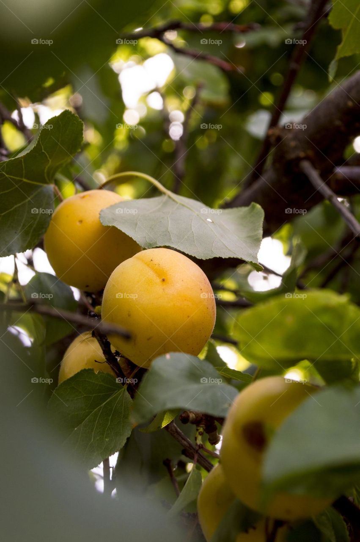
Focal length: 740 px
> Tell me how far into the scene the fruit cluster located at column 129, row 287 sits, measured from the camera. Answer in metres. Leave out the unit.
0.27
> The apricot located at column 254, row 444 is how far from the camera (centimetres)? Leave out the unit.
22
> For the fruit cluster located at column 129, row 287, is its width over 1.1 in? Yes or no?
yes
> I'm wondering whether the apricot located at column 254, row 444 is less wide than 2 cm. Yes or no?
no
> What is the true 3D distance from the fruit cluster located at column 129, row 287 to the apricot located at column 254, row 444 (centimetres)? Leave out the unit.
8
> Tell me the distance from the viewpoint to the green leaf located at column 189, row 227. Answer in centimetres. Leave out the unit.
32
